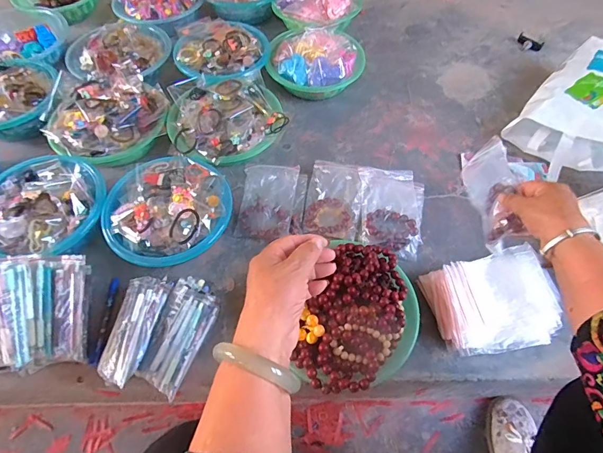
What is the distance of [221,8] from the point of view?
1062mm

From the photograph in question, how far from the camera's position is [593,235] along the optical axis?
1.255 ft

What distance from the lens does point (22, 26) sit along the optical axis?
1.026 m

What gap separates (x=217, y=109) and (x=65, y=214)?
0.342 metres

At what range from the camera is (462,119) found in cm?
91.7

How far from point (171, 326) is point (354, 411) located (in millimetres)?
406

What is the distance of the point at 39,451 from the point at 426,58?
126.2 centimetres

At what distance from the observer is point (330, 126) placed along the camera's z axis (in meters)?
0.889

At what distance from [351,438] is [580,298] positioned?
0.538 meters

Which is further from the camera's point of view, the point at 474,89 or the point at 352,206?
the point at 474,89

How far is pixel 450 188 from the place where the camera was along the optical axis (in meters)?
0.812

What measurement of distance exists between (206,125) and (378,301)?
1.614 ft

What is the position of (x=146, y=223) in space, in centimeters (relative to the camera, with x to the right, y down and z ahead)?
(-26.9, -0.5, 67.2)

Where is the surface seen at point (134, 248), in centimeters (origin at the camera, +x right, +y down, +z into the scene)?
(-28.7, 3.8, 66.7)

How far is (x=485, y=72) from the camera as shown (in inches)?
39.63

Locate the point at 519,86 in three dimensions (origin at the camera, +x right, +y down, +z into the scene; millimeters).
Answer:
(576, -368, 978)

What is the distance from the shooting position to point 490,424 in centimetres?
72.9

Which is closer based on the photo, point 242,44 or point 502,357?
point 502,357

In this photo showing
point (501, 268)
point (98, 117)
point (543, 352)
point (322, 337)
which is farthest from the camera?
point (98, 117)

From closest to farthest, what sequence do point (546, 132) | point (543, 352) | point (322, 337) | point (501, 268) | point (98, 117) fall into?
point (322, 337), point (543, 352), point (501, 268), point (98, 117), point (546, 132)

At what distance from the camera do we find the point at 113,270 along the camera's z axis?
2.389ft

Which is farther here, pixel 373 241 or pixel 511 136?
pixel 511 136

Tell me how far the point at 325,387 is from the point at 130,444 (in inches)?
18.30
